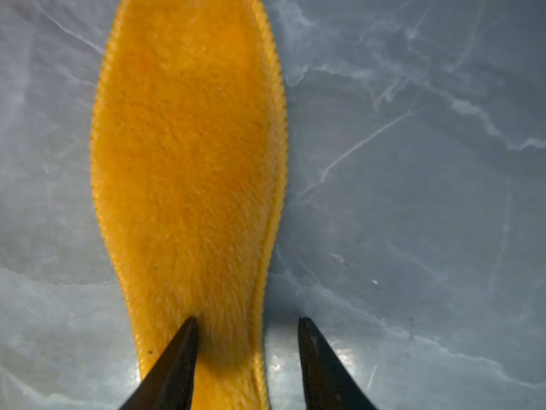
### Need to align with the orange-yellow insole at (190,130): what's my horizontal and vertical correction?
You point straight at the orange-yellow insole after moving 24 mm left and 70 mm up.

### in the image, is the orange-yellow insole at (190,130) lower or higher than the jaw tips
In the image, the orange-yellow insole at (190,130) appears higher than the jaw tips.

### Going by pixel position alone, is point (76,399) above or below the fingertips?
In the picture, point (76,399) is below the fingertips.

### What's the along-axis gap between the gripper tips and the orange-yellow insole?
The forward distance from the fingertips along the tool axis to the orange-yellow insole is 32 mm.

